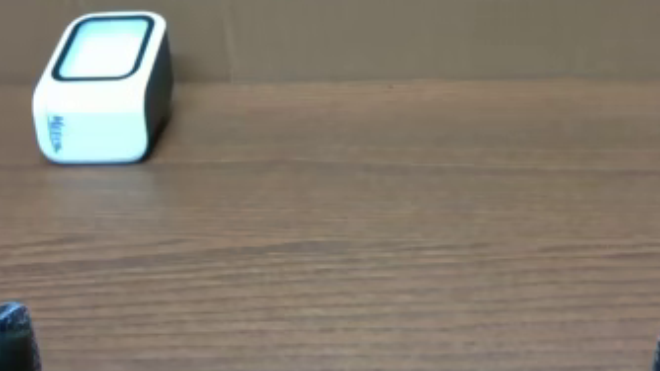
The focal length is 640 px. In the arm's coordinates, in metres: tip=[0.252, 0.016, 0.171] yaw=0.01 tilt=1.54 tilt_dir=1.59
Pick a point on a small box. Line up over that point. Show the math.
Small box: at (103, 89)
Going straight down, the gripper lands: below the image
Offset right in the image ≈ -0.194 m
Offset up in the image ≈ 0.379 m
Image right, in the arm's axes = (cos(yaw), sin(yaw)) = (cos(0.01), sin(0.01)) = (1.000, 0.010)
Image up, in the arm's axes = (-sin(yaw), cos(yaw)) = (-0.010, 1.000)
Move = offset right · image right + offset up · image up = -0.194 · (1.000, 0.010) + 0.379 · (-0.010, 1.000) = (-0.198, 0.377) m
Target = tip + move = (0.252, 0.016) + (-0.198, 0.377) = (0.054, 0.393) m
Distance to move = √((-0.198)² + 0.377²) = 0.426 m
Lined up already (within 0.02 m)? 0.426 ≥ 0.02, so no
